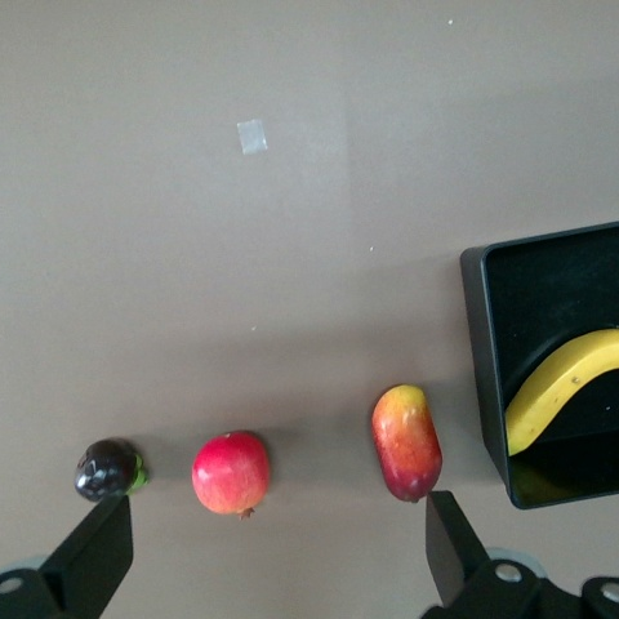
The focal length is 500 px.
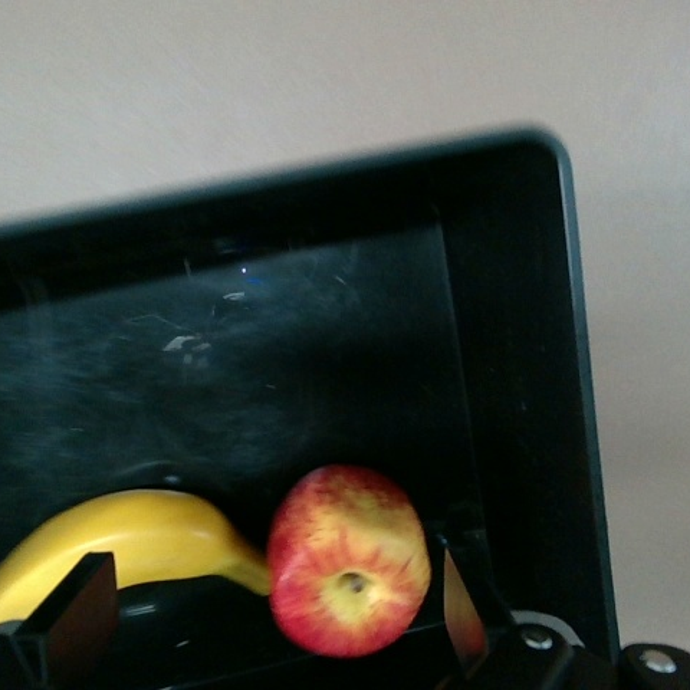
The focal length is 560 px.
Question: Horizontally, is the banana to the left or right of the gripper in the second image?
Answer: left

